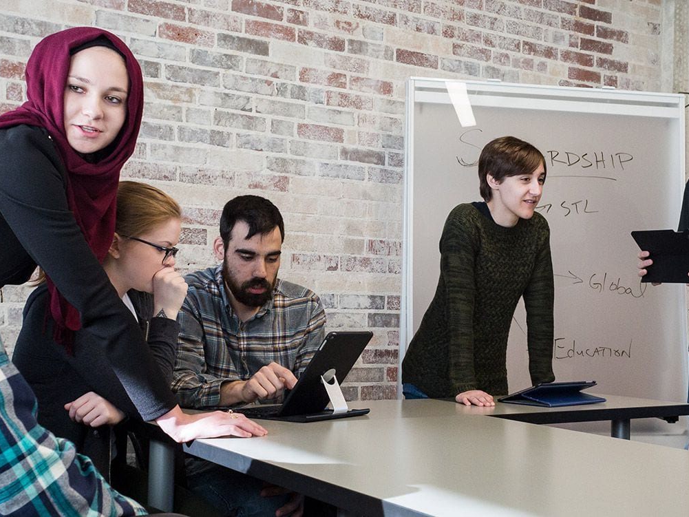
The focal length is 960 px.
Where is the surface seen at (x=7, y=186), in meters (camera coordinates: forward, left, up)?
(1.78, 0.60, 0.13)

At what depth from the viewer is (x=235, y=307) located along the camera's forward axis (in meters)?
2.88

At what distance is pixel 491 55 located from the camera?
4.23 metres

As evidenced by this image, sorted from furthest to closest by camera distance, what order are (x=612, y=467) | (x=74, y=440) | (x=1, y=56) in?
(x=1, y=56) → (x=74, y=440) → (x=612, y=467)

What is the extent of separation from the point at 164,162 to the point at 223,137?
0.80 ft

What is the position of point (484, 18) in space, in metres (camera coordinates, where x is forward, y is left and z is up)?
(4.21, -0.62, 1.06)

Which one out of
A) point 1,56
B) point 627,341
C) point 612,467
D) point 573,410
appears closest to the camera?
point 612,467

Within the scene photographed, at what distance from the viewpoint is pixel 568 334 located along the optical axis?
388 cm

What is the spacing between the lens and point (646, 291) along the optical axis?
4025 mm

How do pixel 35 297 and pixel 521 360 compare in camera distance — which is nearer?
pixel 35 297

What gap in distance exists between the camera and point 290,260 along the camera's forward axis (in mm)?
3770

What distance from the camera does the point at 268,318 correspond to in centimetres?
289

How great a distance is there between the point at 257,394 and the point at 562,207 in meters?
1.91

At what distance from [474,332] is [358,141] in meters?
1.13

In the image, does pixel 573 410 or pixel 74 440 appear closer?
pixel 74 440

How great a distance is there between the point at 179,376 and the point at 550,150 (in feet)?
6.57

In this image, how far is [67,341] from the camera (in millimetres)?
2168

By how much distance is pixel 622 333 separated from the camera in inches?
156

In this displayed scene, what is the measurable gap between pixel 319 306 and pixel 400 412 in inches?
25.1

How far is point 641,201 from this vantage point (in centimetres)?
405

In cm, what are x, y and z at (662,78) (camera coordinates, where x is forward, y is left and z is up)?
(460, -155, 88)

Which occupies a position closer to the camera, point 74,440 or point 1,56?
point 74,440

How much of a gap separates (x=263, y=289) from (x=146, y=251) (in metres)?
0.48
